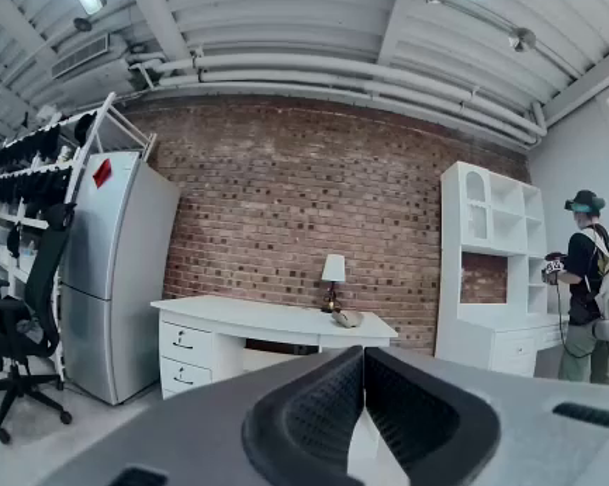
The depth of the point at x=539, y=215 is one hundred thirteen centimetres.
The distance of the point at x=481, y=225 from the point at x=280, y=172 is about one hundred fifty-five centimetres.
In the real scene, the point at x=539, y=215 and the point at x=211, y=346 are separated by two hundred fifty-seven centimetres, point to point.
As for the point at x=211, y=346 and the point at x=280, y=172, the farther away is the point at x=280, y=172.
